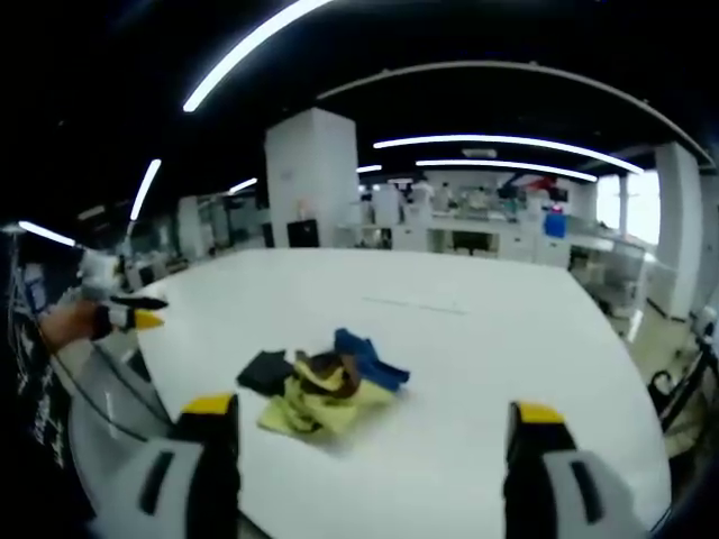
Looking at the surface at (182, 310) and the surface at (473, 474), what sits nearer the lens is the surface at (473, 474).
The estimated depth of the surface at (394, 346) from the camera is 447 mm.
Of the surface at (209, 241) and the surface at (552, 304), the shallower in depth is the surface at (552, 304).
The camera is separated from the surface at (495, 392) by 298 mm.
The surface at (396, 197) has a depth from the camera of 2474 mm.
